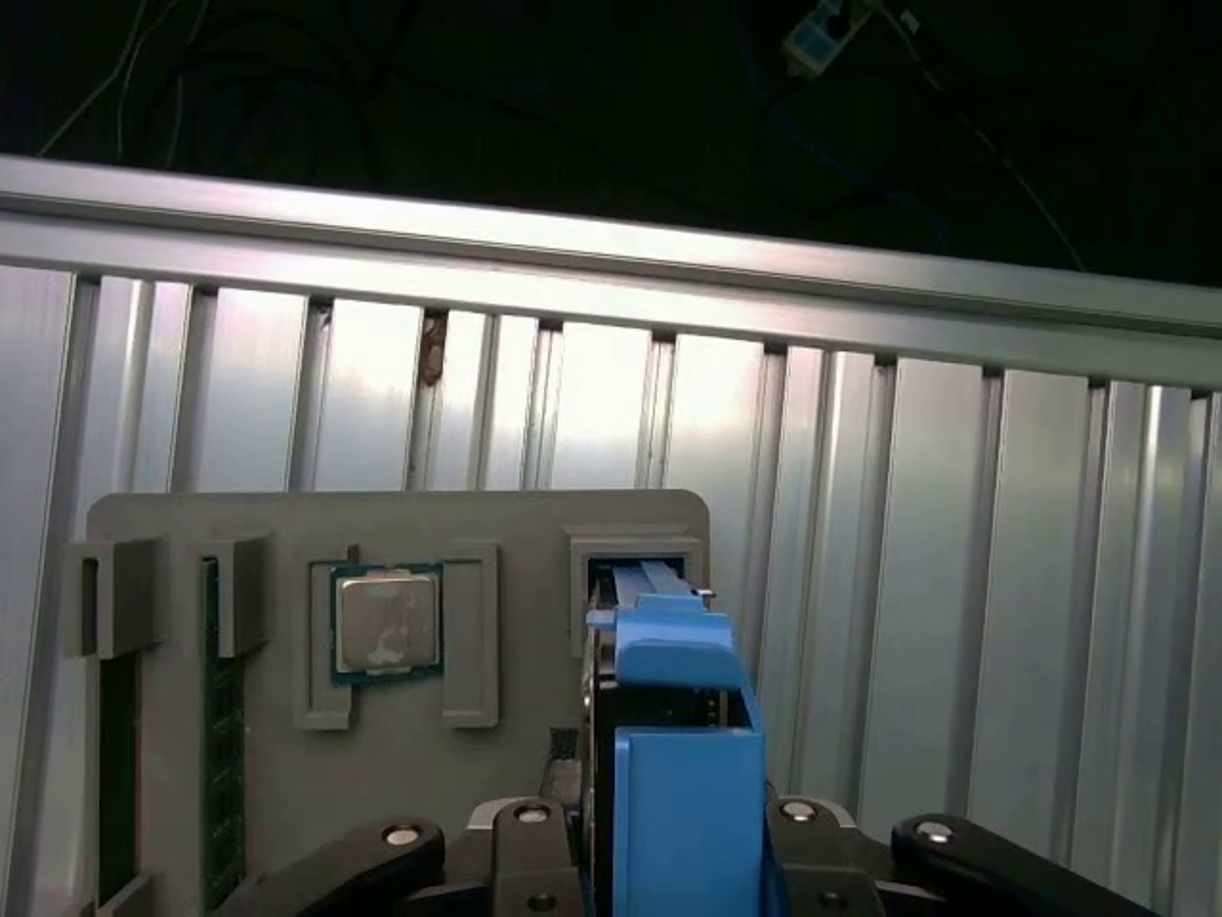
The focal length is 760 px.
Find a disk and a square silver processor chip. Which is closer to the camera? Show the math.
Disk: pixel (678, 747), depth ≈ 10.5 cm
Square silver processor chip: pixel (392, 619), depth ≈ 24.3 cm
Depths: 10.5 < 24.3
Closer to the camera: disk
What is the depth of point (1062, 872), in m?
0.097
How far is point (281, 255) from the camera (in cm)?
26.1
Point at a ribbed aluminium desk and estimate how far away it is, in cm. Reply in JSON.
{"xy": [917, 575], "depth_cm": 26.8}
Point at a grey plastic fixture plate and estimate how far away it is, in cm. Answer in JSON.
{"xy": [499, 526], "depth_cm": 25.2}
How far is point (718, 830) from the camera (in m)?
0.103
